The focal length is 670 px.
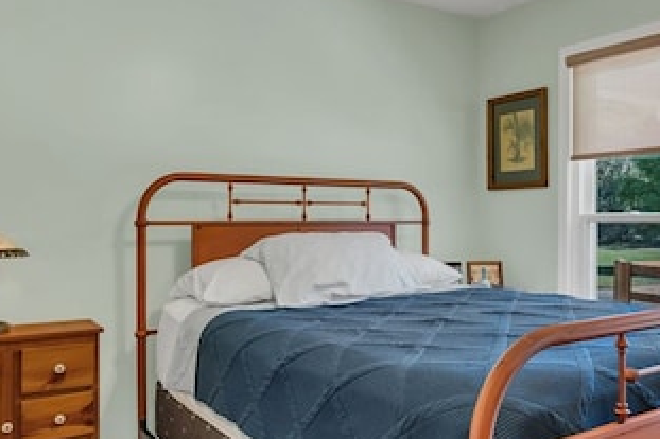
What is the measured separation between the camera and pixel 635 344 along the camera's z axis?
68.1 inches

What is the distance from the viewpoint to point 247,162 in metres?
3.49

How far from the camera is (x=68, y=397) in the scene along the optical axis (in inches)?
106

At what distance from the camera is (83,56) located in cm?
310

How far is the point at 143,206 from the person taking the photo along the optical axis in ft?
10.2

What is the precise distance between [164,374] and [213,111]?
130 centimetres

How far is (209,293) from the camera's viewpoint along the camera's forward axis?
2.83 meters

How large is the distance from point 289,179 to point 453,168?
4.01ft

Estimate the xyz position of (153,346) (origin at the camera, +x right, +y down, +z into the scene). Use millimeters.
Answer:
(-815, 599, 3221)

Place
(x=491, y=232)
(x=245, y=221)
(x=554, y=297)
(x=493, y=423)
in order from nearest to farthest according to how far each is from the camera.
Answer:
1. (x=493, y=423)
2. (x=554, y=297)
3. (x=245, y=221)
4. (x=491, y=232)

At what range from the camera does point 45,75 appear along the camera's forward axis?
3.02 metres

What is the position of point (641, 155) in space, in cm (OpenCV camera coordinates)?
(165, -33, 340)

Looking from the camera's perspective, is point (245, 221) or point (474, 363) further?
point (245, 221)

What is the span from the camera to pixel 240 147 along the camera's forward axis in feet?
11.4

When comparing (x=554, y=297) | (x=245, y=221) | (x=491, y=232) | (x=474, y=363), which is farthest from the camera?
(x=491, y=232)

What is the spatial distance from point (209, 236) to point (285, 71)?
100cm

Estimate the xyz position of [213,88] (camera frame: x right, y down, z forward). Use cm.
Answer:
(-57, -65, 341)

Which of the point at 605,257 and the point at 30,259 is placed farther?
the point at 605,257

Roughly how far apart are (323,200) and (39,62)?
5.01ft

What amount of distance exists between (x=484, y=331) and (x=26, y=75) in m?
2.21

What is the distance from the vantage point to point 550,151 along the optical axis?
3.80m

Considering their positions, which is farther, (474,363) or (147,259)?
(147,259)

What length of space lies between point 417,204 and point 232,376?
205 cm
